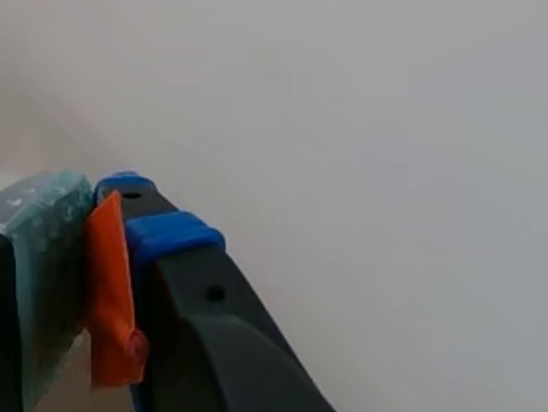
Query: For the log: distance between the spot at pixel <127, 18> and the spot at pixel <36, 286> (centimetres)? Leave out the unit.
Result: 66.4
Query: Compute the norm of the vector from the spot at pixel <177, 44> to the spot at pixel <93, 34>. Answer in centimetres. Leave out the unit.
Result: 10.6
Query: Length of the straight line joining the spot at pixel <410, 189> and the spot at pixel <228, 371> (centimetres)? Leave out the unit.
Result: 56.5
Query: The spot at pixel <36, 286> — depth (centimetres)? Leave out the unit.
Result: 10.7
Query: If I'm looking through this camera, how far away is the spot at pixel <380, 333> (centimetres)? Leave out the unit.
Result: 67.2
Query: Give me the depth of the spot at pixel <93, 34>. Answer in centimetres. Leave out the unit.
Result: 76.0
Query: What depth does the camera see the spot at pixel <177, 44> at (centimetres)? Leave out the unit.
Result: 71.1
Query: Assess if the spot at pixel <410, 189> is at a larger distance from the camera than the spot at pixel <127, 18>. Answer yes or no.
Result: no
